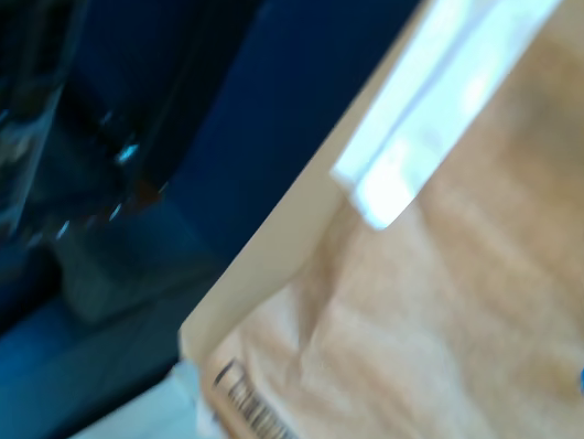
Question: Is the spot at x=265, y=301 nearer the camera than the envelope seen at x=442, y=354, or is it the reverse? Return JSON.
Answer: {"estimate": "envelope seen at x=442, y=354"}

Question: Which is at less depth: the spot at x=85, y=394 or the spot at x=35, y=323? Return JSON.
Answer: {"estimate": "spot at x=35, y=323"}

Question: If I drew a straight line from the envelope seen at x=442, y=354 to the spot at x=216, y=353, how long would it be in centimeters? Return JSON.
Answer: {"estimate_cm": 17.3}

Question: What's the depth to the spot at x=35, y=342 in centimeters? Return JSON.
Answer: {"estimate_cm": 106.7}

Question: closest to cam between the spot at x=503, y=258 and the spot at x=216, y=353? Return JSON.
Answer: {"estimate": "spot at x=503, y=258"}

